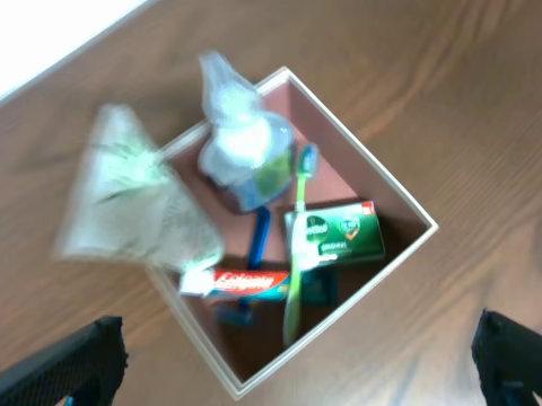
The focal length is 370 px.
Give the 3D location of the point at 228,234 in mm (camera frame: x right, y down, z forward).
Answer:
(-44, 32, 386)

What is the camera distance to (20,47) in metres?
0.438

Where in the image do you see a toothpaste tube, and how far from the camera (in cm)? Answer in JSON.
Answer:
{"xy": [238, 280], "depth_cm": 32.1}

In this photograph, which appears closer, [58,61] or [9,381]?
[9,381]

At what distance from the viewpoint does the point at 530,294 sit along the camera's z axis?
1.107ft

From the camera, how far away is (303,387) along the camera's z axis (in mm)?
334

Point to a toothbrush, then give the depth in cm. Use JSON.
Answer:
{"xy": [295, 281], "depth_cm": 33.3}

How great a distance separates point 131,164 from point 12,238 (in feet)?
0.941

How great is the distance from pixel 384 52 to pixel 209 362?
40.2 cm

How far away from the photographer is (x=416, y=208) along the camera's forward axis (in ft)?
0.959

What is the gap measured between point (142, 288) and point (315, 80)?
30.4 centimetres

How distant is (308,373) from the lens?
337mm

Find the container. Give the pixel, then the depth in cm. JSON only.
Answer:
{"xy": [346, 152], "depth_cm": 34.4}

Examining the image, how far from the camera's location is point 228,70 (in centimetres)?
24.9

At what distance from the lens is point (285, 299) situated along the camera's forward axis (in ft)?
1.124

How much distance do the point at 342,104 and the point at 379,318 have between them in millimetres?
242

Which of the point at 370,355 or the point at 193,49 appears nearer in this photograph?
the point at 370,355

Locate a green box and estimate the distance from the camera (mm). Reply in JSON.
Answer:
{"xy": [340, 230], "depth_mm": 346}

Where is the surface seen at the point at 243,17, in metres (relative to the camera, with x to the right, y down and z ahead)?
(-0.036, -0.244, 0.482)

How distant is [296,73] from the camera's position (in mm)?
447

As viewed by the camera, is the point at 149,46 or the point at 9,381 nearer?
the point at 9,381

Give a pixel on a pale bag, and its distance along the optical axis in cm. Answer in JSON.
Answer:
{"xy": [131, 209], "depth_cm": 21.6}
